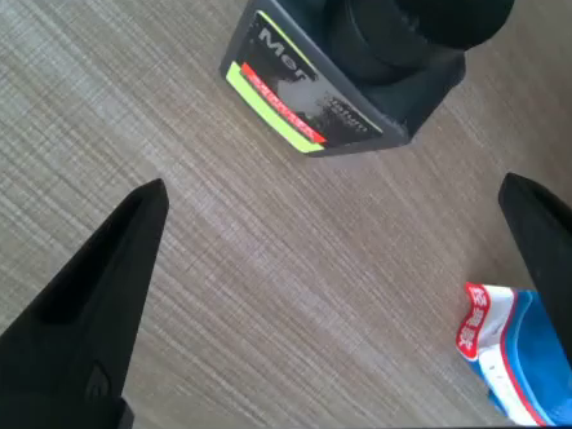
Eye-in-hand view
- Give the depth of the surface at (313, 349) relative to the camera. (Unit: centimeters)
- 23.2 cm
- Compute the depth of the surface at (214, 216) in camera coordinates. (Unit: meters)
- 0.209 m
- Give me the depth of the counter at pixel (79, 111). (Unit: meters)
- 0.187 m
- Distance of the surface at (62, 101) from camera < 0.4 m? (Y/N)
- Y
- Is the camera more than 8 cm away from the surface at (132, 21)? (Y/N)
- Y
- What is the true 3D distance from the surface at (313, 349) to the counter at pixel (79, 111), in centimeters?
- 16.6 cm
